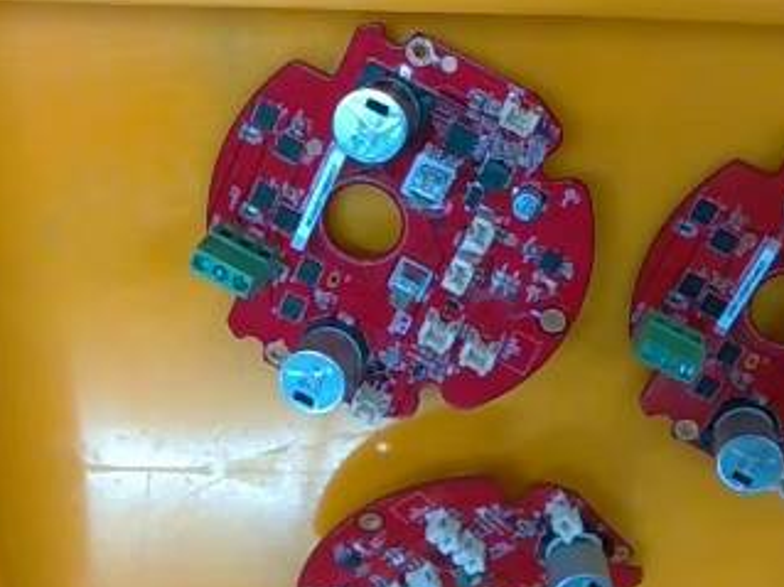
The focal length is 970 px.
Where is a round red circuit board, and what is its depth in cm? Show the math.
Location: (482, 268)
Endpoints: (232, 131), (566, 325)
Span in pixels = sqrt((566 - 232)^2 + (325 - 131)^2) = 386 px
Actual span ≈ 9.0 cm
Depth = focal length * actual span / span in pixels = 970 * 9.0 / 386 = 22.6 cm
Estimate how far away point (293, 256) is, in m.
0.231
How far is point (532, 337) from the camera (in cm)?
23.1
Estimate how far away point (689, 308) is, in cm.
24.0
